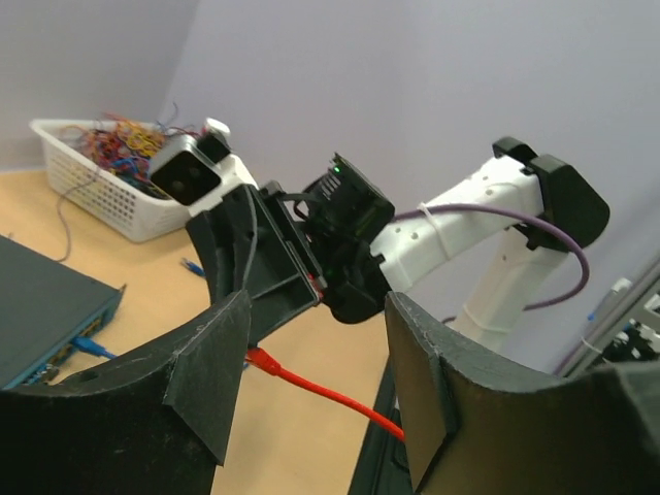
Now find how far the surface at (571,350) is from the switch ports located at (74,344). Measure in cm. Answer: 86.1
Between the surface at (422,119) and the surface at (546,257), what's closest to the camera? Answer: surface at (546,257)
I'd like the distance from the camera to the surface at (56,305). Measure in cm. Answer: 42.3
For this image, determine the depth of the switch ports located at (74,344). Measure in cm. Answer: 41.5
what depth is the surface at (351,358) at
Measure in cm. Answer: 68.8
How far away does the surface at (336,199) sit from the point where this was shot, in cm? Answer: 35.3
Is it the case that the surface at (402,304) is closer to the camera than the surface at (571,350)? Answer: Yes.
